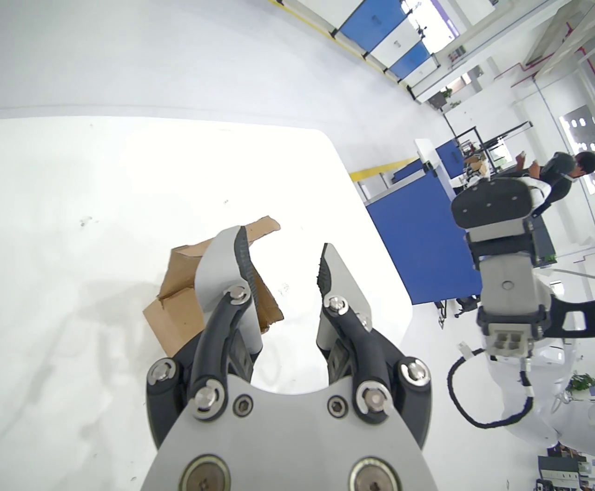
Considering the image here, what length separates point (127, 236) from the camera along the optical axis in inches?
9.60

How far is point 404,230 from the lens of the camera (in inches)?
42.61

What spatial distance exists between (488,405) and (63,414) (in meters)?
4.50

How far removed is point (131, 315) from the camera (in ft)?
0.74

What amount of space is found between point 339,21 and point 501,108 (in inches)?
183.43

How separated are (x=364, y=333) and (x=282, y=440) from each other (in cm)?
4.1

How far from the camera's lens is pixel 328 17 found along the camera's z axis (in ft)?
9.64

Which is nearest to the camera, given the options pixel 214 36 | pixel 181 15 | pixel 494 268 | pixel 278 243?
pixel 494 268

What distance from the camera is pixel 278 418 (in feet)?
0.18

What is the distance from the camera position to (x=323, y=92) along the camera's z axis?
92.93 inches

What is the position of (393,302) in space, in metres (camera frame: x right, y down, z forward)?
(0.269, 0.134, 0.574)

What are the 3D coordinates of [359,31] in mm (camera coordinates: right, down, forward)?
(1113, -3524, 3352)

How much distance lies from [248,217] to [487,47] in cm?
672.0

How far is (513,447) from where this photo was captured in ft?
10.33

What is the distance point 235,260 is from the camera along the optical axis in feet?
0.33

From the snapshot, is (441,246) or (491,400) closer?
(441,246)

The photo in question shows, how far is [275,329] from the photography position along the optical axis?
33.0 centimetres

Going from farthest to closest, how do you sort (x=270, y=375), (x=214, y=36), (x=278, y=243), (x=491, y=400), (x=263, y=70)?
(x=491, y=400) → (x=263, y=70) → (x=214, y=36) → (x=278, y=243) → (x=270, y=375)

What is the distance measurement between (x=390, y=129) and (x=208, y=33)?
3.09 meters

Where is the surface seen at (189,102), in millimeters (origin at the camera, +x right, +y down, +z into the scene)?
(-544, -805, 1173)

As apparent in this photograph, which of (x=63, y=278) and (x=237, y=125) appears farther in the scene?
(x=237, y=125)

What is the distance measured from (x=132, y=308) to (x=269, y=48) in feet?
8.26

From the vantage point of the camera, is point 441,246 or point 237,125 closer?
point 237,125
